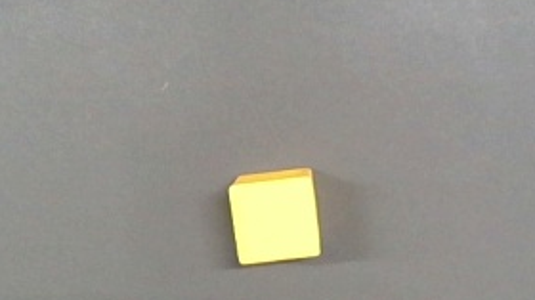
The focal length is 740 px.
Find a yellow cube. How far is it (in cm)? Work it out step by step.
Pixel: (274, 205)
Opposite edges: (270, 173), (280, 261)
Size in the image = √((280 − 270)² + (261 − 173)²) = 89 px
Physical size ≈ 5.3 cm
Distance from the camera = focal length × physical size / size in the image = 740 × 5.3 / 89 = 44.1 cm
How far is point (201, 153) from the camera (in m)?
0.49
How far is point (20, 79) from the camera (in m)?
0.48
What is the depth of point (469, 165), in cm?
49.3
